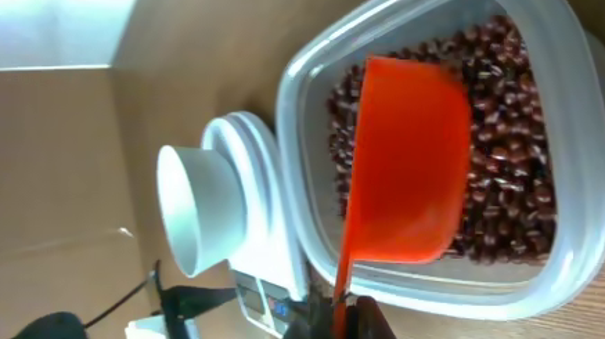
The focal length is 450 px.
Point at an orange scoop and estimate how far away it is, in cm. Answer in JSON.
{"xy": [414, 114], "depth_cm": 11.2}
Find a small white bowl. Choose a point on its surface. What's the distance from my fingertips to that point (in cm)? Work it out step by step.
Where the fingertips would meet: at (346, 317), depth ≈ 9.5 cm
Small white bowl: at (200, 186), depth ≈ 36.5 cm
Ahead = object depth - fingertip depth = 36.5 - 9.5 = 27.0 cm
Right of the fingertips ≈ -12.0 cm
Down from the fingertips ≈ -0.8 cm
Total distance = sqrt(ahead^2 + right^2 + down^2) = sqrt(27.0^2 + (-12.0)^2 + (-0.8)^2) = 29.6 cm
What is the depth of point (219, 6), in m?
0.488
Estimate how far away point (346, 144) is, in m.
0.230
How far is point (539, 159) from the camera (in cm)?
14.9
